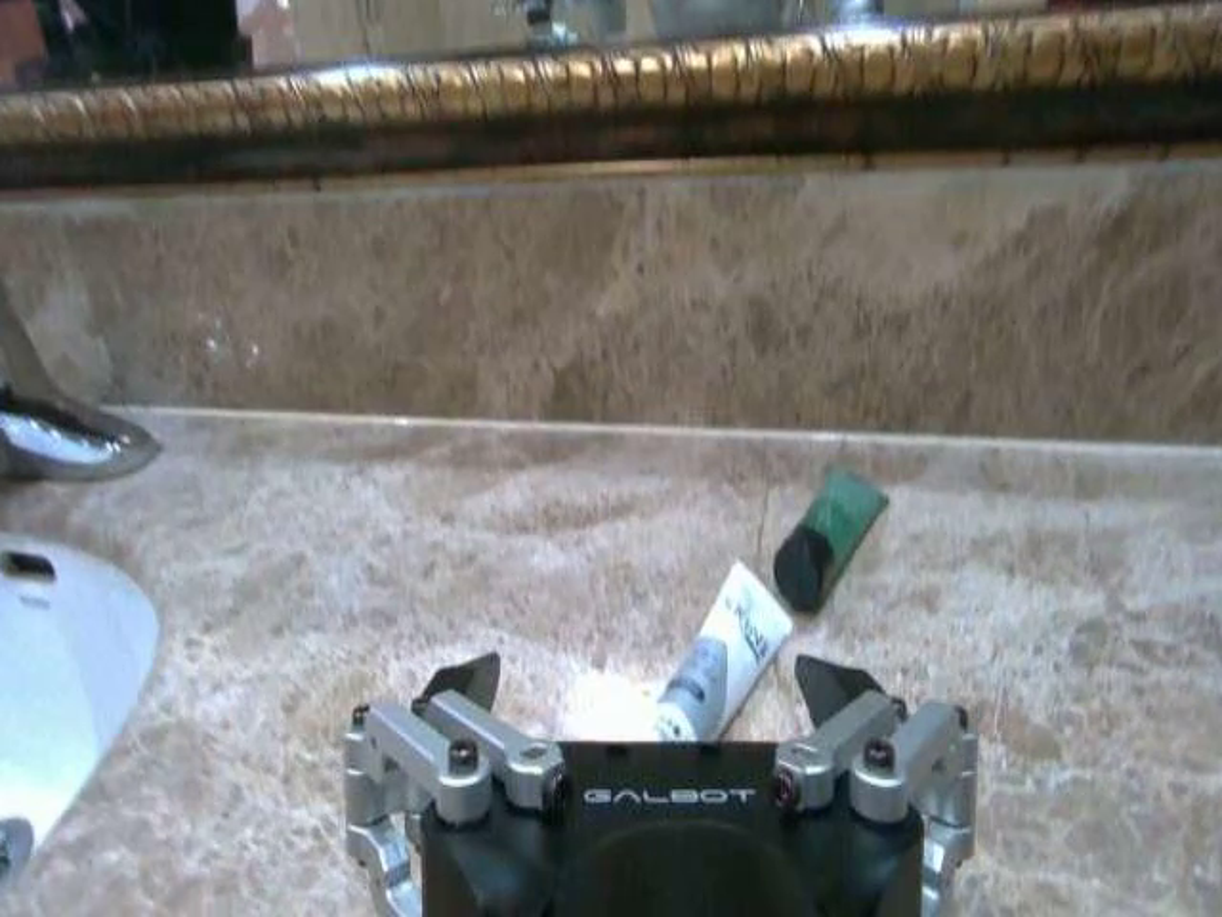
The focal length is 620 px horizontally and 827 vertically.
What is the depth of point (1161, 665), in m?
0.252
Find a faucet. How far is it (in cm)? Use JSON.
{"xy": [58, 438], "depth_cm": 41.1}
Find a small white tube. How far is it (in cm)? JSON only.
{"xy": [749, 625], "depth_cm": 26.8}
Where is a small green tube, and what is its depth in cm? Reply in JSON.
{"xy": [812, 558], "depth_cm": 28.4}
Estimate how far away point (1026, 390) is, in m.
0.363
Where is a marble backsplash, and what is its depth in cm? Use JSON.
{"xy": [978, 300], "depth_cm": 35.4}
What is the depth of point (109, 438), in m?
0.422
